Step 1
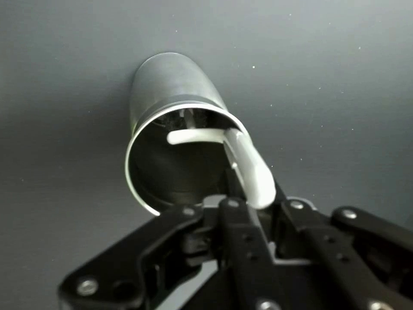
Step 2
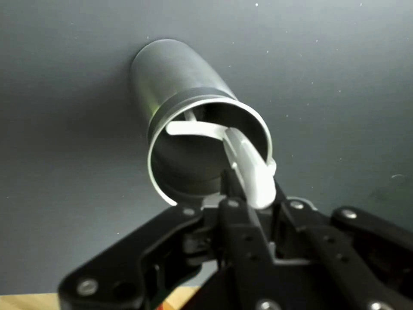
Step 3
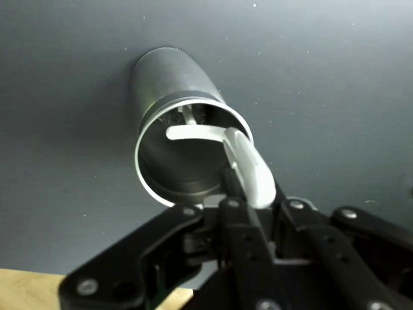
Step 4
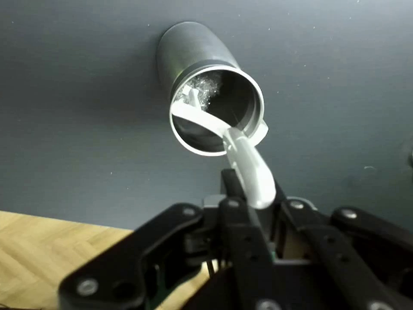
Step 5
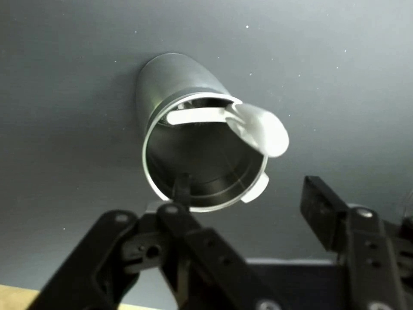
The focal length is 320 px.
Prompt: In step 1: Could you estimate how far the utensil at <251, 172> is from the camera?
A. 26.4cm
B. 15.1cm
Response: B

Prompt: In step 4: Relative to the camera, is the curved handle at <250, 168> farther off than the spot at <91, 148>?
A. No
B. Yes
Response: A

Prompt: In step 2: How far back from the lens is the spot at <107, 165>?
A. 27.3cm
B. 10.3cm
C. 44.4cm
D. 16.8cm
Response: C

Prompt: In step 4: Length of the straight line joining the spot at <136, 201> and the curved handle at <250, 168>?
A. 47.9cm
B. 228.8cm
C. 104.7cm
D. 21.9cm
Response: A

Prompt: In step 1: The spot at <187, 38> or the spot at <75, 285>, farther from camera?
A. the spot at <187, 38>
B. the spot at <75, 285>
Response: A

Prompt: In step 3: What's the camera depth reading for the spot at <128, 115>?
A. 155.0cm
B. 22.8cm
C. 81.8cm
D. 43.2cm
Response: D

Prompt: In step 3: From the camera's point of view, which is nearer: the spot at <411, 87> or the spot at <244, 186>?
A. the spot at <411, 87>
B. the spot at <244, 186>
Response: B

